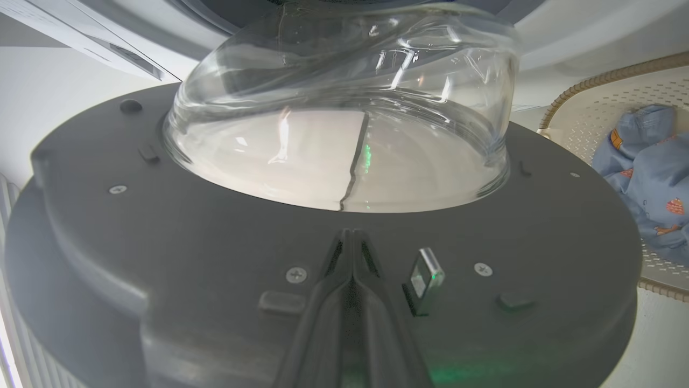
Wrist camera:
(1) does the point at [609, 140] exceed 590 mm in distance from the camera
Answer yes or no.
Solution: no
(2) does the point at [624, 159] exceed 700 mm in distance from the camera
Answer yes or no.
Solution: no
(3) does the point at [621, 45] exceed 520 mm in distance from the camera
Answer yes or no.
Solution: no
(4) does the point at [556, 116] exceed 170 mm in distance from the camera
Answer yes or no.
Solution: yes
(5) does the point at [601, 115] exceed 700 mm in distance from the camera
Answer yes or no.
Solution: no
